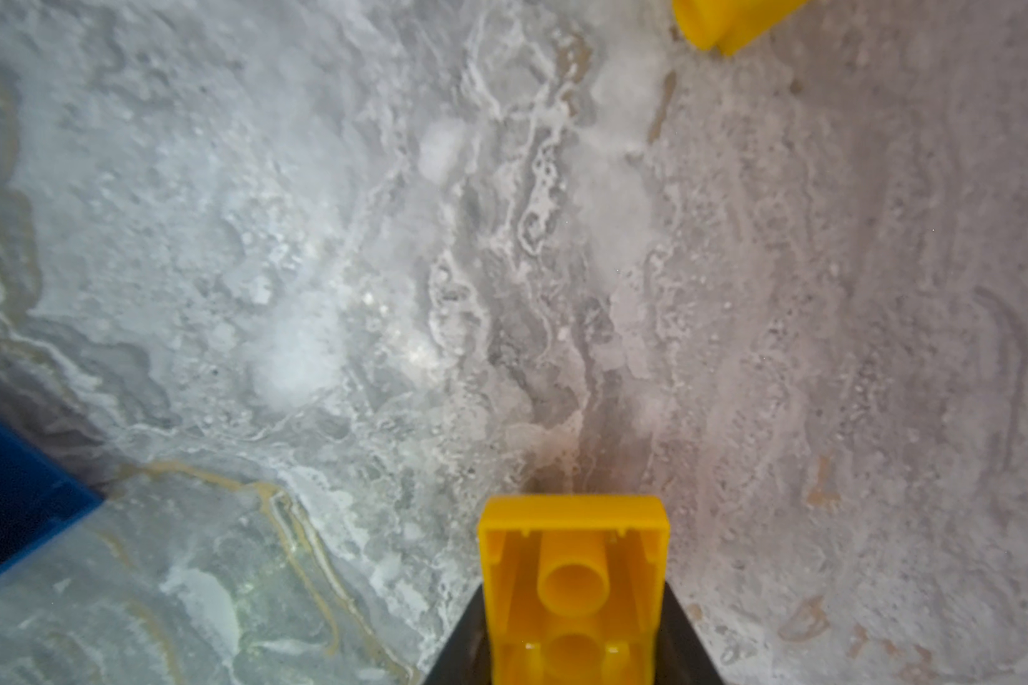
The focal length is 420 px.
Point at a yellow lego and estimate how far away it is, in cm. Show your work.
Location: (572, 554)
Edges: (487, 621), (659, 621)
Size in pixels = 659 − 487 = 172 px
True size ≈ 3.1 cm
Depth = focal length × true size ÷ size in pixels = 420 × 3.1 ÷ 172 = 7.6 cm
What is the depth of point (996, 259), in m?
0.084
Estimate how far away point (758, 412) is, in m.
0.093
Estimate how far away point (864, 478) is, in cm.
10.1
